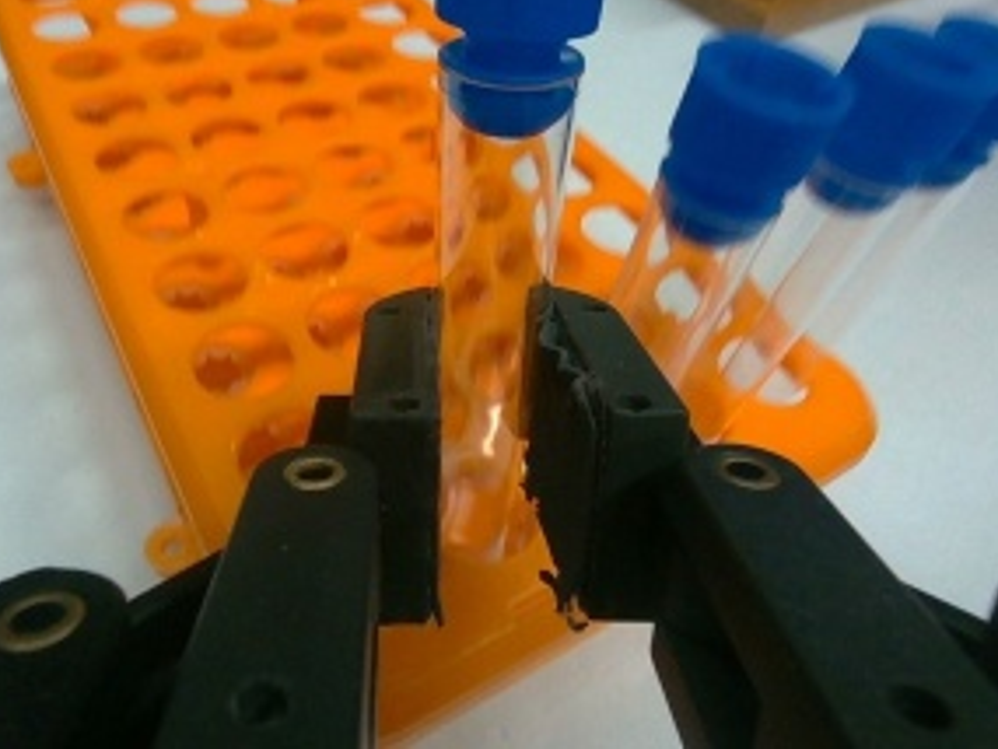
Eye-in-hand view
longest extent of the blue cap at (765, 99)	0.022 m
